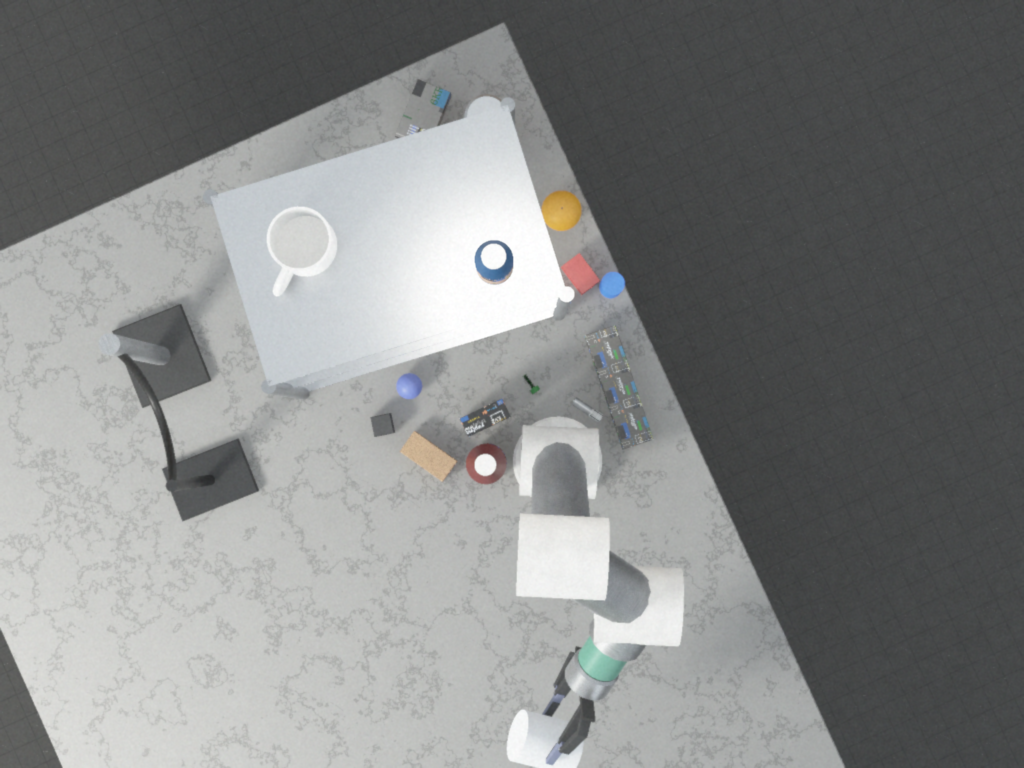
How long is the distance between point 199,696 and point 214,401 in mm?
454

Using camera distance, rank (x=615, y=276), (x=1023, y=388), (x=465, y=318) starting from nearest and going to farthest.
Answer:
1. (x=465, y=318)
2. (x=615, y=276)
3. (x=1023, y=388)

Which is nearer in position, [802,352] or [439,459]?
[439,459]

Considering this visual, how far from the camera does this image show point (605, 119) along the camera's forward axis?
12.154ft

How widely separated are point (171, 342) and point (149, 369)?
0.175ft

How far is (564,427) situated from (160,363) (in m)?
0.622

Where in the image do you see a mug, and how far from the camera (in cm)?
(300, 244), 254.8 cm

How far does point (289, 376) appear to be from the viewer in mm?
2547

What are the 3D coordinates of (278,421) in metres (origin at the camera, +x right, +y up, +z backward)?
(-0.360, -0.058, -2.969)

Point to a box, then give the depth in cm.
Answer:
(428, 456), 294.2 cm

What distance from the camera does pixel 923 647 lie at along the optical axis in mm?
3677

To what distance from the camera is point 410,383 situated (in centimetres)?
293.2

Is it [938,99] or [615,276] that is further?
[938,99]

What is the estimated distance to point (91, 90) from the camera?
3.706 metres

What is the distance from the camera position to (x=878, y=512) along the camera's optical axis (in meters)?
3.684

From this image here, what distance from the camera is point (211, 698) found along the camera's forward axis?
9.705 feet

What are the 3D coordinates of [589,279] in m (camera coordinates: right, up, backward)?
(0.119, 0.160, -2.945)

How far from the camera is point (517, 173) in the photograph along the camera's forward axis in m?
2.554

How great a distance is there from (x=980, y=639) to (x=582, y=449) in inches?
48.61
